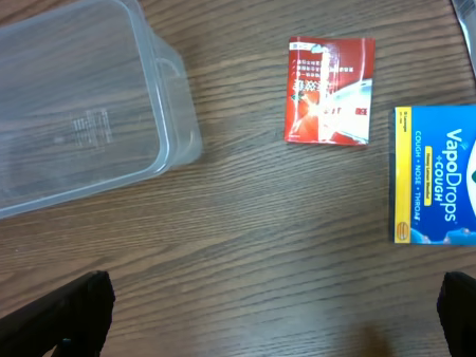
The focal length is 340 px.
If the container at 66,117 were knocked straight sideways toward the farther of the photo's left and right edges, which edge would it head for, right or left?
right
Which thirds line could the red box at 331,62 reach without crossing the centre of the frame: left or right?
right
